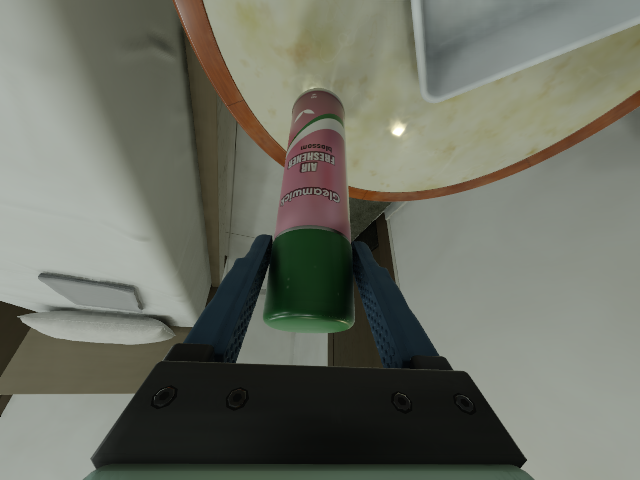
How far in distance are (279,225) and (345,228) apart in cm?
4.4

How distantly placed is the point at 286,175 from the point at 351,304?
0.108m

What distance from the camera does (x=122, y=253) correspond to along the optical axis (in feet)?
1.962

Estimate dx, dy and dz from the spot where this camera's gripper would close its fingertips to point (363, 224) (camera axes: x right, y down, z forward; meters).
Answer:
(0.306, -0.113, 1.399)

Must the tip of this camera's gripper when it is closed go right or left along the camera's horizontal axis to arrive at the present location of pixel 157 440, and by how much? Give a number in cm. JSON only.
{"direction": "left", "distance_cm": 2.4}

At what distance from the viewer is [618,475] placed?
454 millimetres

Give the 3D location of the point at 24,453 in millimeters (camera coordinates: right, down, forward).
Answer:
(-2256, 1630, 1737)

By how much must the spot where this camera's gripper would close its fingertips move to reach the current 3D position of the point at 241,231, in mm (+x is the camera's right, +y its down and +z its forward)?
(-583, -70, 1538)

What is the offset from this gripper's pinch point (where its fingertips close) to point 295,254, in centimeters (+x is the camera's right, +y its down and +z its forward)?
(-0.8, 0.2, -3.8)

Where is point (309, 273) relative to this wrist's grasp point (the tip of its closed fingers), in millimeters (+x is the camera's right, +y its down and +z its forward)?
(0, 12, -45)

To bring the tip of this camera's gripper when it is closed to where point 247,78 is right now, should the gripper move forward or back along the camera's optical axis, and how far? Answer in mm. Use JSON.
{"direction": "forward", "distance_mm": 136}

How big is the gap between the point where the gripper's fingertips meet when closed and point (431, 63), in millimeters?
272

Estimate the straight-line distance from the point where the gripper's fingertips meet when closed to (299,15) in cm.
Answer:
26.5

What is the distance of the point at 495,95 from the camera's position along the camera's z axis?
0.315 metres

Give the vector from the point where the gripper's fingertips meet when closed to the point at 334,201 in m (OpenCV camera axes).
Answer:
(0.016, -0.032, -0.014)

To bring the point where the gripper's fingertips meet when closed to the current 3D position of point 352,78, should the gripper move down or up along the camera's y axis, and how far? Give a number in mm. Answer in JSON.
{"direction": "up", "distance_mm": 220}

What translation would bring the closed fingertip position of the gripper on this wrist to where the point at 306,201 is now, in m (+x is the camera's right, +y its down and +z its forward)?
(-0.003, -0.031, -0.019)

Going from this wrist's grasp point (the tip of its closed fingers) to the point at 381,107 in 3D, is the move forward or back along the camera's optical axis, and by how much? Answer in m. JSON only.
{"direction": "forward", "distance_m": 0.165}

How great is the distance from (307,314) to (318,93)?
20.5 cm

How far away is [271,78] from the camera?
30.3 cm
